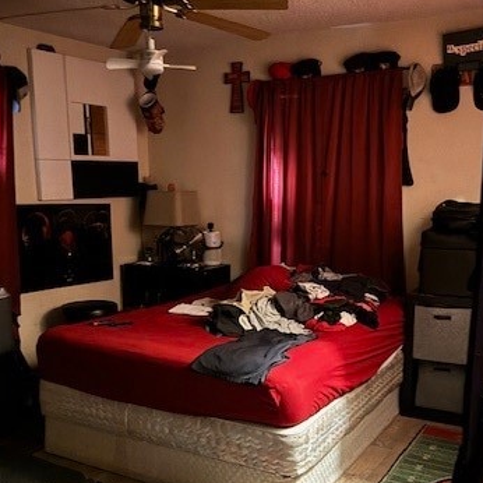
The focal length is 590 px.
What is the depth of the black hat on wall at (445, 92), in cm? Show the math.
Endpoints: (445, 64), (445, 114)
Physical size ≈ 33.7 cm
Size in the image = 114 - 64 = 50 px
Distance from the camera = focal length · physical size / size in the image = 590 · 33.7 / 50 = 397.7 cm
